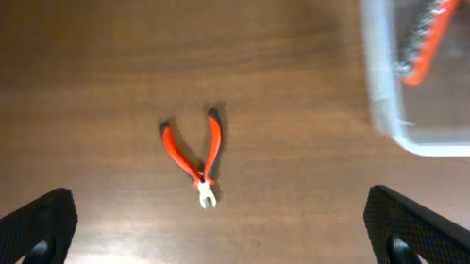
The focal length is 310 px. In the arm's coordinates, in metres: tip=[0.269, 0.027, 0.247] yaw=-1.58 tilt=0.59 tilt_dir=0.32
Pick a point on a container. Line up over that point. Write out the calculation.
Container: pixel (451, 117)
Spot straight below the gripper: (268, 147)
Offset right in the picture ~ 0.186 m
Offset up in the picture ~ 0.035 m
Picture right, in the arm's axes = (cos(yaw), sin(yaw)) = (cos(-1.58), sin(-1.58)) = (-0.009, -1.000)
Picture up, in the arm's axes = (-sin(yaw), cos(yaw)) = (1.000, -0.009)
Move = offset right * picture right + offset up * picture up = 0.186 * (-0.009, -1.000) + 0.035 * (1.000, -0.009) = (0.033, -0.186) m
Target = tip + move = (0.269, 0.027) + (0.033, -0.186) = (0.302, -0.159) m
Distance to move = sqrt(0.033**2 + (-0.186)**2) = 0.189 m
Lined up before the move (within 0.02 m)? 0.189 >= 0.02, so no
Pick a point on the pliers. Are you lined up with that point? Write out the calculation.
Pliers: pixel (204, 180)
Spot straight below the gripper: (268, 147)
Offset right in the picture ~ -0.071 m
Offset up in the picture ~ -0.038 m
Picture right, in the arm's axes = (cos(yaw), sin(yaw)) = (cos(-1.58), sin(-1.58)) = (-0.009, -1.000)
Picture up, in the arm's axes = (-sin(yaw), cos(yaw)) = (1.000, -0.009)
Move = offset right * picture right + offset up * picture up = -0.071 * (-0.009, -1.000) + (-0.038) * (1.000, -0.009) = (-0.037, 0.071) m
Target = tip + move = (0.269, 0.027) + (-0.037, 0.071) = (0.232, 0.098) m
Distance to move = sqrt((-0.037)**2 + 0.071**2) = 0.080 m
Lined up (within 0.02 m)? 0.080 >= 0.02, so no
